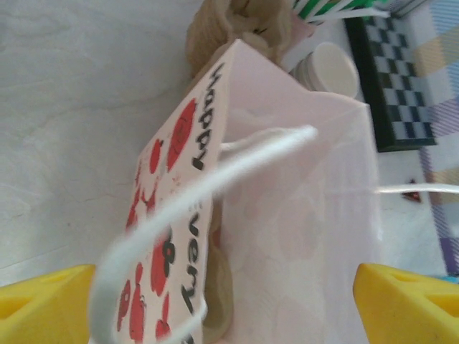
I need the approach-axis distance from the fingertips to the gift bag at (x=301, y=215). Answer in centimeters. ~14.0 centimeters
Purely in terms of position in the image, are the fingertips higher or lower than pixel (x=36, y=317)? higher
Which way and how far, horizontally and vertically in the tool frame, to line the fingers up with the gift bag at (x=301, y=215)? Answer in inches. right by 2.6 inches, then down by 2.8 inches
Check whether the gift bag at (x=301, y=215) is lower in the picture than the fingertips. no
